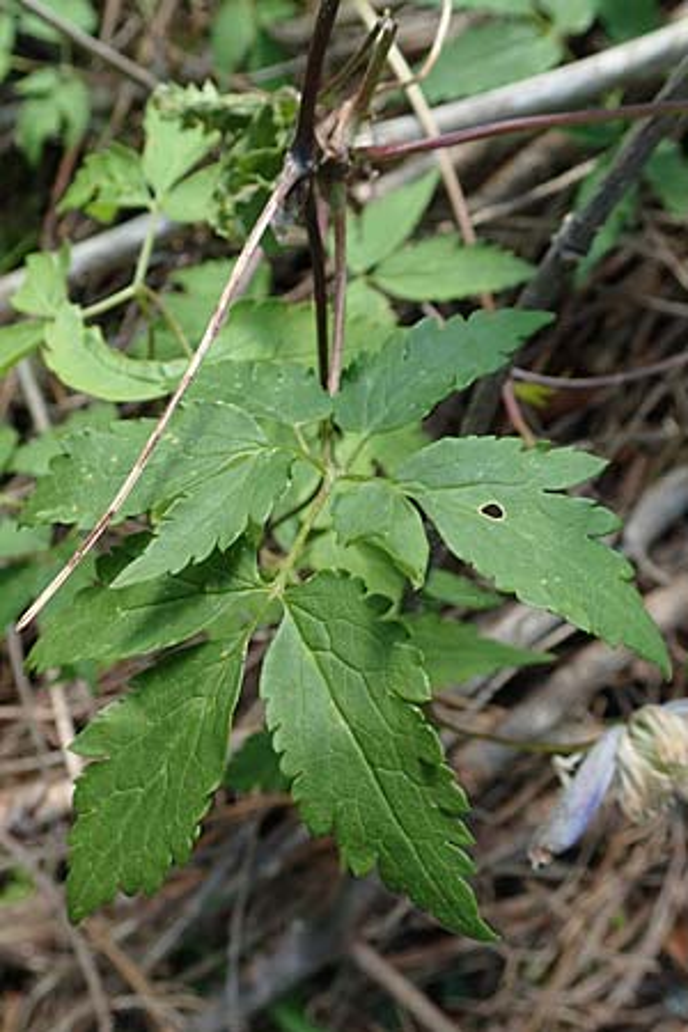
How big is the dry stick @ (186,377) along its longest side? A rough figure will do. Approx. 3 inches.
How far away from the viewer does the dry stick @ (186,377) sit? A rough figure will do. Approx. 9 inches.
